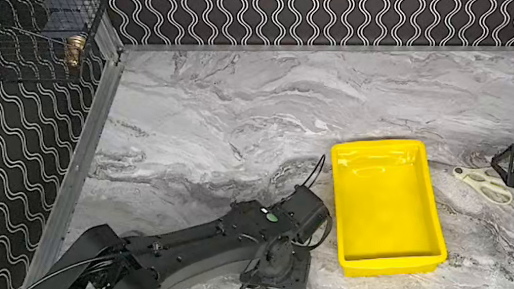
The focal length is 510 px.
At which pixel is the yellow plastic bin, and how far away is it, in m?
(388, 216), 0.940 m
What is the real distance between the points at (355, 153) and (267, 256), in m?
0.41
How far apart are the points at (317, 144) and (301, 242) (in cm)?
35.4
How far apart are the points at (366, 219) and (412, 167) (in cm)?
15.2
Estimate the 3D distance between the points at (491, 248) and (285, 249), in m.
0.44
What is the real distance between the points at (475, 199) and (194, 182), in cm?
54.6
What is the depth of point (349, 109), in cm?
111.9
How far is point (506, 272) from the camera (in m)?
0.89
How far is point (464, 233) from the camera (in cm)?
93.8
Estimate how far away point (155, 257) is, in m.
0.49
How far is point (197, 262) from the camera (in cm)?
52.5
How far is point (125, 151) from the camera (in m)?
1.05
